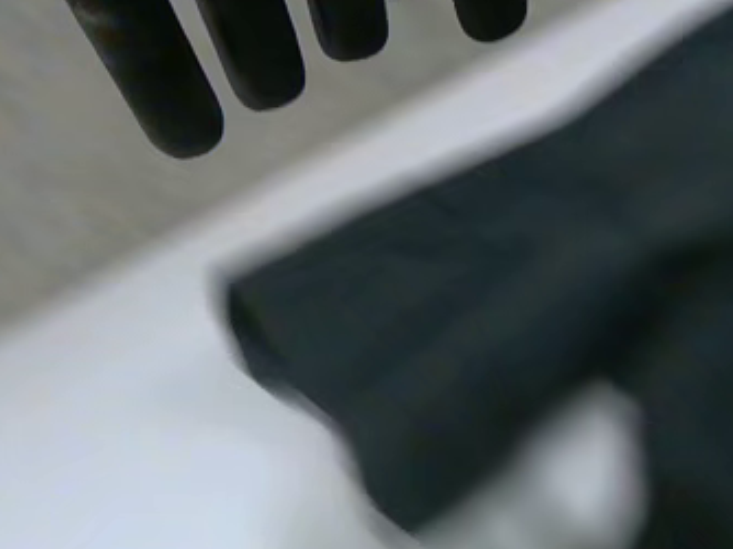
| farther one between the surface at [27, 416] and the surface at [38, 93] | The surface at [38, 93] |
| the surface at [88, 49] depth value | 27 inches |
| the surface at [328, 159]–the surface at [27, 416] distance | 12 inches |
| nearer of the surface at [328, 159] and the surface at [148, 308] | The surface at [148, 308] |
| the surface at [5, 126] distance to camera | 27 inches |
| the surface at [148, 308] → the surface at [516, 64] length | 14 inches |
